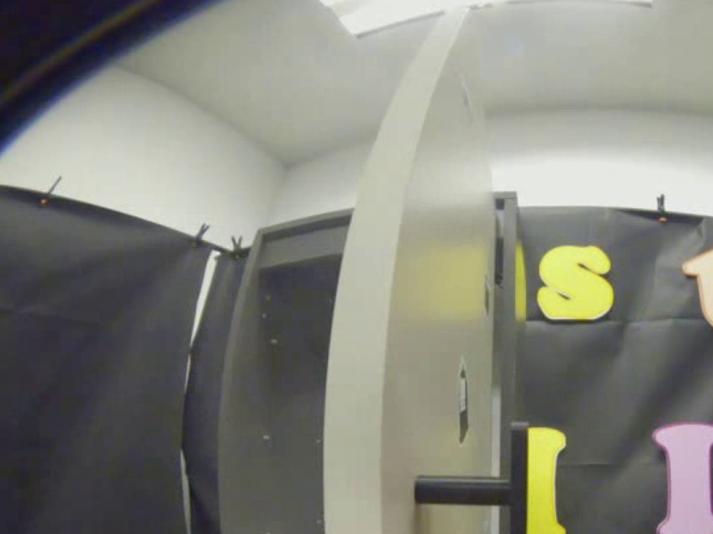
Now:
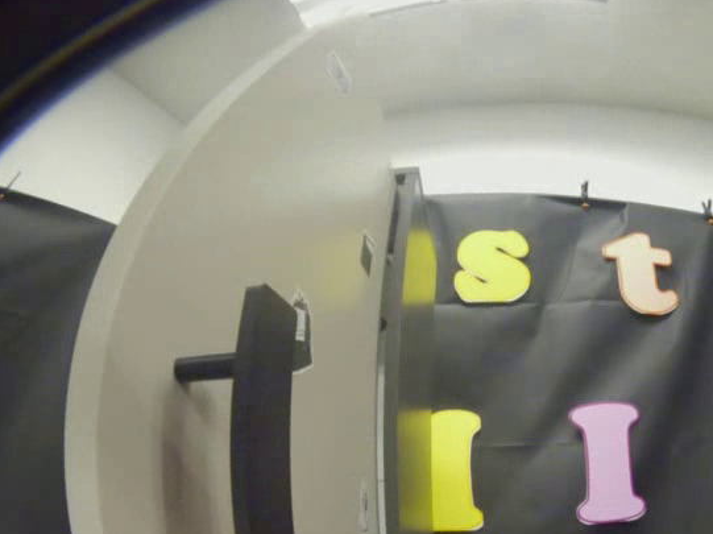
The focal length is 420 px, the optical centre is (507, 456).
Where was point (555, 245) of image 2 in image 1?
[635, 262]
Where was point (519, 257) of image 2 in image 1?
[601, 274]
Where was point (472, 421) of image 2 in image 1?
[557, 439]
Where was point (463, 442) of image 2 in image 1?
[548, 459]
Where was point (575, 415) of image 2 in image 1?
[658, 436]
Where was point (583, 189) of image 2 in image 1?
[659, 202]
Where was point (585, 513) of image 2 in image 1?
[665, 531]
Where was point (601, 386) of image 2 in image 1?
[683, 406]
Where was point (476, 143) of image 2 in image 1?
[547, 153]
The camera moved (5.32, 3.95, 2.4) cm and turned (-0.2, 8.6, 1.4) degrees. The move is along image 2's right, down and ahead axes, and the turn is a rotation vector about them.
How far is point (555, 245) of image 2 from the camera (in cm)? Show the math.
Same point in image 1: (635, 262)
Lens distortion: too large to triangulate
Estimated depth ~ 102.7 cm
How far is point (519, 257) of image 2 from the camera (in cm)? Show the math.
Same point in image 1: (601, 274)
Lens distortion: too large to triangulate
Estimated depth ~ 101.0 cm
